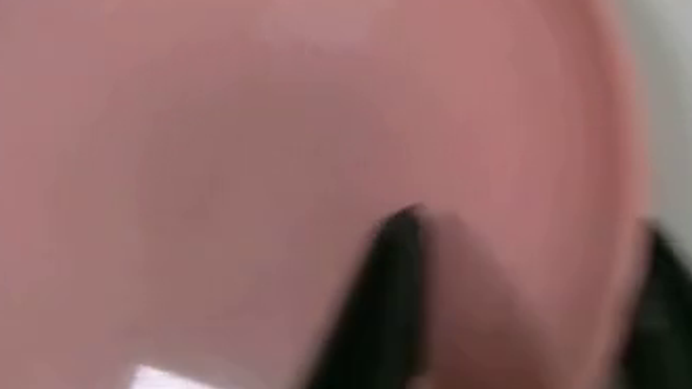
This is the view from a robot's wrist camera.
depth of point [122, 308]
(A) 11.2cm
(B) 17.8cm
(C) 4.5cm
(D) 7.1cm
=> (B)
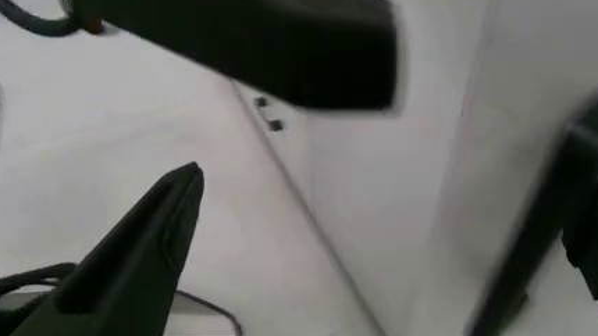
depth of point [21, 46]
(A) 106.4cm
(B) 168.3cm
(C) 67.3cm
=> (B)
